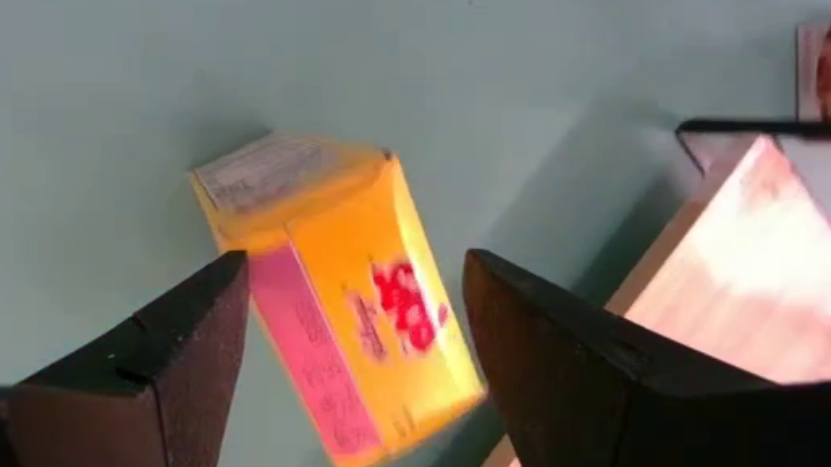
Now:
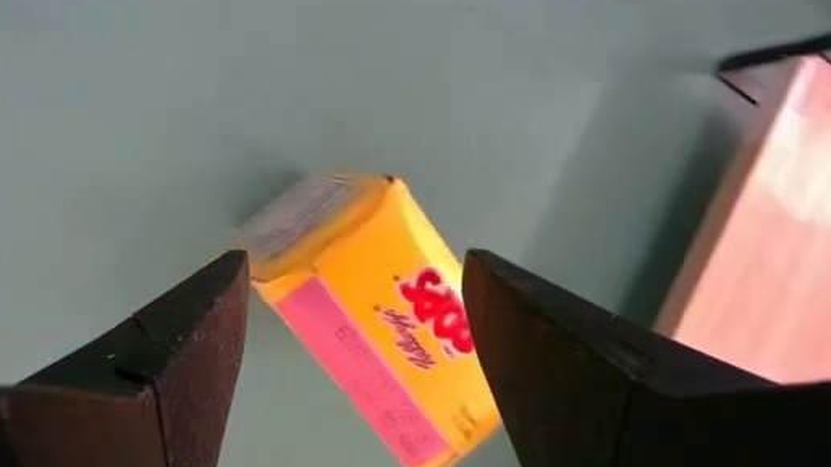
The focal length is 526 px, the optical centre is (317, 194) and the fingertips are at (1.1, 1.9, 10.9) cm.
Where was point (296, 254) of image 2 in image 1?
[269, 214]
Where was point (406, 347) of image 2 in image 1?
[363, 335]
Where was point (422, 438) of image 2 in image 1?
[357, 431]
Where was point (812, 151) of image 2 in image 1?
[741, 222]
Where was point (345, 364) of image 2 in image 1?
[297, 343]
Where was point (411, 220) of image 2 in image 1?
[399, 204]
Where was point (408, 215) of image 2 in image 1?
[397, 198]
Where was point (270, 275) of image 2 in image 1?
[237, 232]
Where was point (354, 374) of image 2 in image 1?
[305, 354]
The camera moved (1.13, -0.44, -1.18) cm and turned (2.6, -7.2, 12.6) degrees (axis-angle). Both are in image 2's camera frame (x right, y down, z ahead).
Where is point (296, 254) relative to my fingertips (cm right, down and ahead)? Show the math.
In image 1: (269, 214)
Lens distortion: small
Corrected for the turn = (269, 214) rotated by (-2.6, 7.2, -12.6) degrees = (343, 240)
Shift in x = 343 - 296 = 47 px
Pixels from centre = 343 - 317 = 26 px
Depth = (focal length * move right - pixels from centre * move ahead) / shift = (526 * 1.13 - 26 * (-1.18)) / 47 = (594.38 - (-30.68)) / 47 = 625.06 / 47 = 13.3 cm
Right of the camera = (x - centre x) * depth / focal length = (296 - 317) * 13.3 / 526 = -0.5 cm
Down from the camera = (y - centre y) * depth / focal length = (254 - 194) * 13.3 / 526 = 1.5 cm
From the fingertips = (right, down, depth) - fingertips = (-0.5, 1.5, 13.3) - (1.1, 1.9, 10.9) = (-1.6, -0.4, 2.4) cm
Would the fingertips close on that exact spot? no
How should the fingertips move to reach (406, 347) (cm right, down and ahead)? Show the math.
In image 1: (363, 335)
Lens distortion: small
Corrected for the turn = (363, 335) rotated by (-2.6, 7.2, -12.6) degrees = (465, 343)
Shift in x = 465 - 406 = 59 px
Pixels from centre = 465 - 317 = 148 px
Depth = (focal length * move right - pixels from centre * move ahead) / shift = (526 * 1.13 - 148 * (-1.18)) / 59 = (594.38 - (-174.64)) / 59 = 769.02 / 59 = 13.0 cm
Right of the camera = (x - centre x) * depth / focal length = (406 - 317) * 13.0 / 526 = 2.2 cm
Down from the camera = (y - centre y) * depth / focal length = (347 - 194) * 13.0 / 526 = 3.8 cm
From the fingertips = (right, down, depth) - fingertips = (2.2, 3.8, 13.0) - (1.1, 1.9, 10.9) = (1.1, 1.9, 2.1) cm
Would the fingertips close on that exact spot? no
